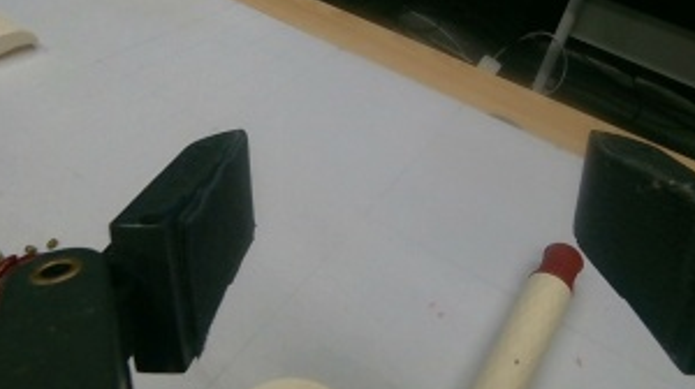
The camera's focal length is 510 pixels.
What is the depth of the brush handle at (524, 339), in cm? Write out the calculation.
Real span: about 2.1 cm
Edge pixels: (504, 330), (545, 350)
Span in the image = sqrt((545 - 504)^2 + (350 - 330)^2) = 46 px
Distance = focal length * real span / span in the image = 510 * 2.1 / 46 = 23.3 cm
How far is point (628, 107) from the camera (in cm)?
177.2
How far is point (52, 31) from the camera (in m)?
0.397
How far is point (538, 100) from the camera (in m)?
0.464
